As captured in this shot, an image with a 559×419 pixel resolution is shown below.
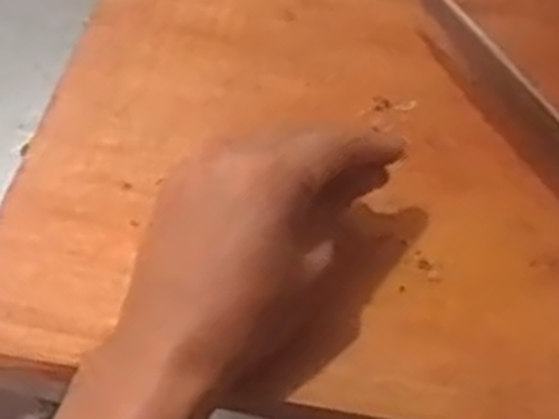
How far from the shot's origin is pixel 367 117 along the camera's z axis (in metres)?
0.538

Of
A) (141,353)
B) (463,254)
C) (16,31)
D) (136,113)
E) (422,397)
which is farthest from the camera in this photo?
(16,31)

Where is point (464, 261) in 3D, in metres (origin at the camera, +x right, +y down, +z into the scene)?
(0.091, 0.025, 0.482)

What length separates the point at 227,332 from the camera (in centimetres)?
39.4

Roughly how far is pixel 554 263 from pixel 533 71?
0.149m

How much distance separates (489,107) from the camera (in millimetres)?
531

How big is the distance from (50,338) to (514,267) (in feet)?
0.732

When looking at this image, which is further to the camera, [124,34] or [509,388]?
[124,34]

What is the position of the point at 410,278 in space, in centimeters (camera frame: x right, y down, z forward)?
(6.3, 3.3, 47.5)

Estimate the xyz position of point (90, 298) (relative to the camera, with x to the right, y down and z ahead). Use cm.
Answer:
(-8.8, 4.2, 46.4)

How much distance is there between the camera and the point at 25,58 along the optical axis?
1.970 feet

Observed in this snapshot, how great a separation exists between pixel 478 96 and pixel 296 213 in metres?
0.183

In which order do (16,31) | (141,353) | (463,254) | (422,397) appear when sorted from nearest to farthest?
(141,353)
(422,397)
(463,254)
(16,31)

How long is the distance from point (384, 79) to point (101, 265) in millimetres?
195

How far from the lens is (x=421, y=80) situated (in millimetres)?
563

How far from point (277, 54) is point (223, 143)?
2.85 inches

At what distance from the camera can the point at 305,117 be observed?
544 millimetres

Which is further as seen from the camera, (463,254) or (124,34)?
(124,34)

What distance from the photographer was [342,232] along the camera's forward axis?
0.484 meters

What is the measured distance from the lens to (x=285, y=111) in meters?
0.547

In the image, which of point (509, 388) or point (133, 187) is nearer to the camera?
point (509, 388)

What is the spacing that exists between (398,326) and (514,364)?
56mm

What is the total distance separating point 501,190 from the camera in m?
0.514
